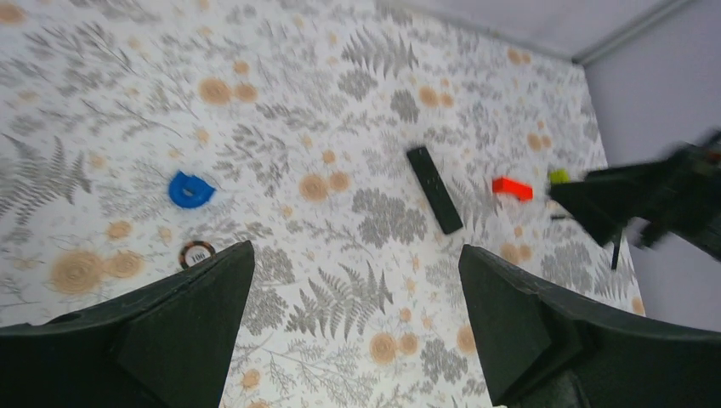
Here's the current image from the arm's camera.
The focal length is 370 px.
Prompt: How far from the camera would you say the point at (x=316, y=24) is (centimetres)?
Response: Its depth is about 58.2 cm.

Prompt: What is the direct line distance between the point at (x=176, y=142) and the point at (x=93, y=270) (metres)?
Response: My estimate is 0.169 m.

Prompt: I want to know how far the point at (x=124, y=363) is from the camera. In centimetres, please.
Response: Close to 6.9 cm.

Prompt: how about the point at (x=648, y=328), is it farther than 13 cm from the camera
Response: nope

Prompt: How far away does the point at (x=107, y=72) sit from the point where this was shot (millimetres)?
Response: 430 mm, roughly.

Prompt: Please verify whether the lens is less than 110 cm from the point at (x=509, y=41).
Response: yep

